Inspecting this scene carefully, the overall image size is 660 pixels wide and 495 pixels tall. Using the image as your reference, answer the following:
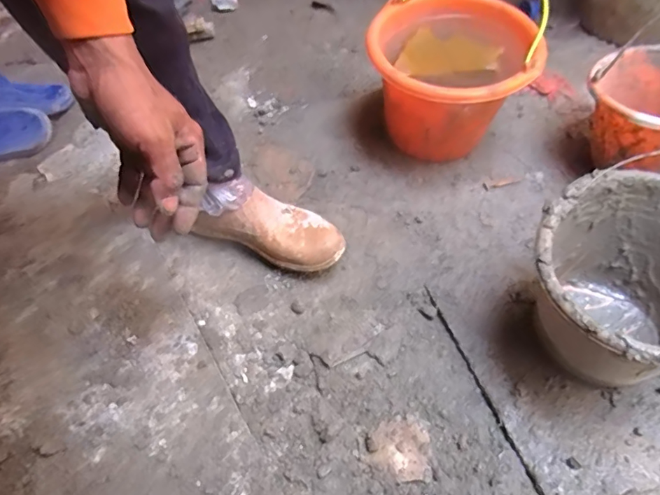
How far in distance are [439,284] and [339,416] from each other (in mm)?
247

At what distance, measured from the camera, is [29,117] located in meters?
0.89

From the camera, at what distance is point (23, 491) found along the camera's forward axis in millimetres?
509

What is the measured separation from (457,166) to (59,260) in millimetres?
685

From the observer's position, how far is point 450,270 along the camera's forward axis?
0.72 meters

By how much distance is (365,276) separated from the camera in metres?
0.70

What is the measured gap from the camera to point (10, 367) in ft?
1.96

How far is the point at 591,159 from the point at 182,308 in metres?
0.78

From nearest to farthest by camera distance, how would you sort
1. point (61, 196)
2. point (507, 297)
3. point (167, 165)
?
point (167, 165), point (507, 297), point (61, 196)

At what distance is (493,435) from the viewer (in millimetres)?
541

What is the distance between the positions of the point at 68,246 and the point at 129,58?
0.46m

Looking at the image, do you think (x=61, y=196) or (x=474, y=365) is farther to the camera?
(x=61, y=196)

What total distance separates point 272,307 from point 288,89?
1.843 feet

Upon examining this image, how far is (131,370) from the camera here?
1.938 ft

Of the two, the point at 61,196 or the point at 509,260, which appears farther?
the point at 61,196

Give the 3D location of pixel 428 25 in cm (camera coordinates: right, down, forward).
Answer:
(17.2, -38.3, 80.0)

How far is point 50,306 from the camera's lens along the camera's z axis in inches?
25.23

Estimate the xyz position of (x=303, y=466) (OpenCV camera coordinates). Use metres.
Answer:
(-0.031, 0.259, 0.528)

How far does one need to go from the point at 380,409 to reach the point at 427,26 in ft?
2.09

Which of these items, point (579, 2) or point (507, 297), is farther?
point (579, 2)

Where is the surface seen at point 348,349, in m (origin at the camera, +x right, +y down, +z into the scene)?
(0.026, 0.143, 0.629)

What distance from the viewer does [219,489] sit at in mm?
506

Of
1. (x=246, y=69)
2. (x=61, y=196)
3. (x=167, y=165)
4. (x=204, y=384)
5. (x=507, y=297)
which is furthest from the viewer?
(x=246, y=69)
